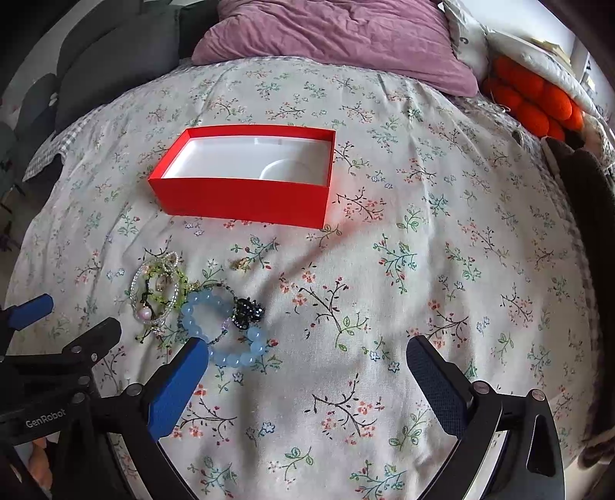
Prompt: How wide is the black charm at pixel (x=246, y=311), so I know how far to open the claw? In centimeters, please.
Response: 2.3 cm

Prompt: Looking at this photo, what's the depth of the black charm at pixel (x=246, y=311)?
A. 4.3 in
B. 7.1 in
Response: B

